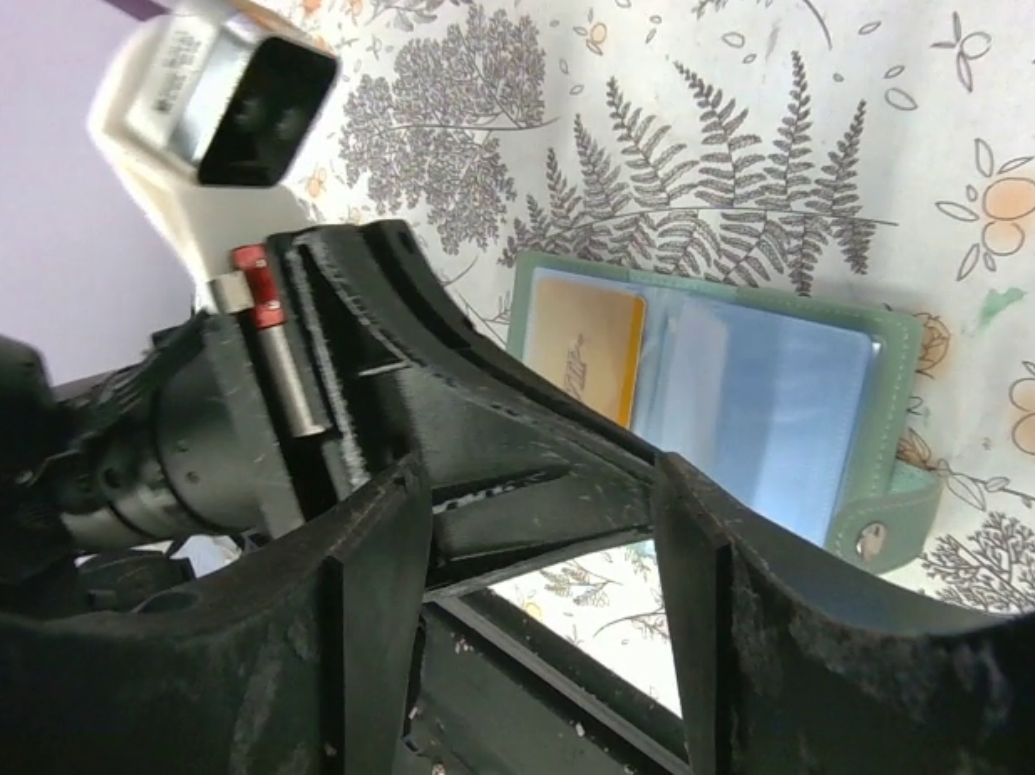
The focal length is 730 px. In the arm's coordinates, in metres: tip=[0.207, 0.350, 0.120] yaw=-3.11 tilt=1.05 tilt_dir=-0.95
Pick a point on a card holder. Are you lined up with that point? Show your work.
Card holder: pixel (766, 409)
Going straight down, the gripper lands at: (780, 421)
Gap right in the picture ≈ -0.005 m
Gap up in the picture ≈ 0.003 m
Picture right, in the arm's axes = (cos(yaw), sin(yaw)) = (cos(-3.11), sin(-3.11)) = (-1.000, -0.032)
Picture up, in the arm's axes = (-sin(yaw), cos(yaw)) = (0.032, -1.000)
Move = gap right × picture right + gap up × picture up = -0.005 × (-1.000, -0.032) + 0.003 × (0.032, -1.000) = (0.005, -0.003) m
Goal = tip + move = (0.207, 0.350) + (0.005, -0.003) = (0.212, 0.347) m
Length of the move = √(0.005² + (-0.003)²) = 0.006 m
Lined up (within 0.02 m)? 0.006 < 0.02, so yes
